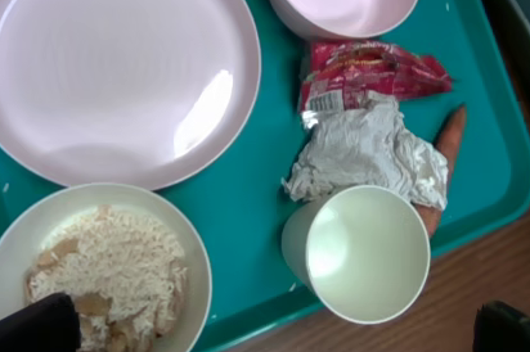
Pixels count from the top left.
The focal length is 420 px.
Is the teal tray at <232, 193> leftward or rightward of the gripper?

left

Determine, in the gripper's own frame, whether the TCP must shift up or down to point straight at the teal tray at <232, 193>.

down

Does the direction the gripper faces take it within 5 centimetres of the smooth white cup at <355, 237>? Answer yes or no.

no

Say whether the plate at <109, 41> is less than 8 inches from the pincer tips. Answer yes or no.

no

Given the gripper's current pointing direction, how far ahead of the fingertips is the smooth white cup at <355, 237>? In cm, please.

~17.5 centimetres

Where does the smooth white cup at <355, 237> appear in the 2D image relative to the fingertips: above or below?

above

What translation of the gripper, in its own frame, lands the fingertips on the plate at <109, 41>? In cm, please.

11.5 centimetres to the left, 2.5 centimetres up, 22.5 centimetres forward

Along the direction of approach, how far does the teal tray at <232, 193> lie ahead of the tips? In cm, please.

~19.3 centimetres

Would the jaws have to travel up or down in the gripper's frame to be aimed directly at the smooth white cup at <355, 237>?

down

